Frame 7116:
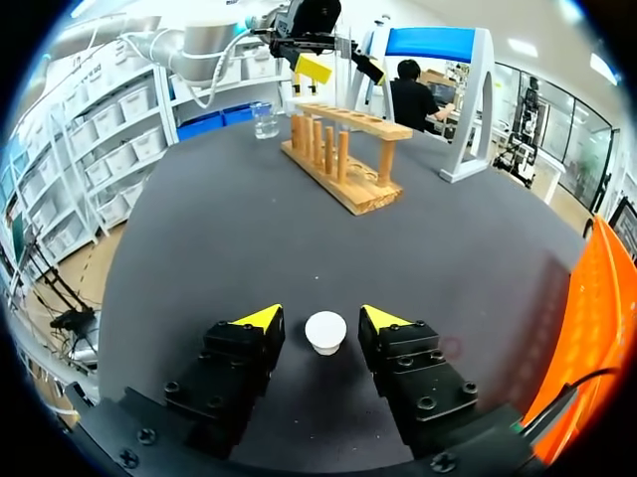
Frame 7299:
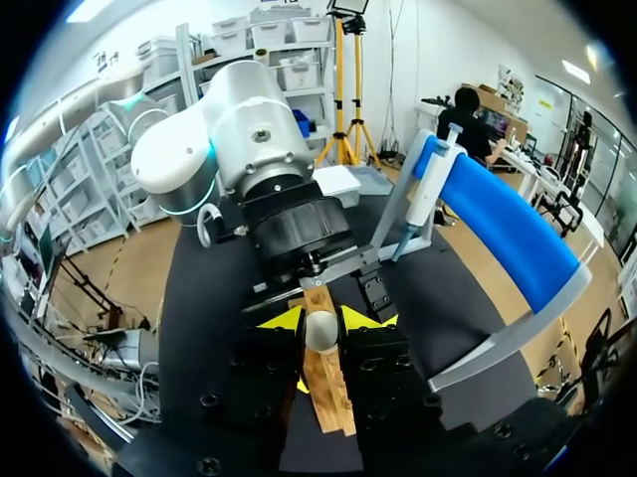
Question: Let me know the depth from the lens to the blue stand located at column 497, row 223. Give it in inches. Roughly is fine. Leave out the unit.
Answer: 6

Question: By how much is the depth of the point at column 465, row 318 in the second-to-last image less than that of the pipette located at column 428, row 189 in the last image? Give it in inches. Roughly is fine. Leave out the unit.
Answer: 5

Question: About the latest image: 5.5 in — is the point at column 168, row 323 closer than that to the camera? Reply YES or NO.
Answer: NO

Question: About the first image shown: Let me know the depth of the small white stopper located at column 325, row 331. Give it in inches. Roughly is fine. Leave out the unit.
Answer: 4

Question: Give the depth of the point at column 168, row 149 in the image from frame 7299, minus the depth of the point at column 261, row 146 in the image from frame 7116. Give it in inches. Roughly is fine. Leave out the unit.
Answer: -9

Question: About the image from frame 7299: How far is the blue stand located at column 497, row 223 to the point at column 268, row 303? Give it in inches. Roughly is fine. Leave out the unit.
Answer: 10

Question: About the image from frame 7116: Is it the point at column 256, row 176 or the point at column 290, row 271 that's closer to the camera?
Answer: point at column 290, row 271

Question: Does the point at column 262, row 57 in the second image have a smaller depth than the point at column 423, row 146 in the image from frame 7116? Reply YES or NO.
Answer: NO

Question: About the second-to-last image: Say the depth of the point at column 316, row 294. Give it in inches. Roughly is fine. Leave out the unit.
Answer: 6

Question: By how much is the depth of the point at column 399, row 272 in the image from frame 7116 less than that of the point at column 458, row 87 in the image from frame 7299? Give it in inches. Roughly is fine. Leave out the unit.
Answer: 74

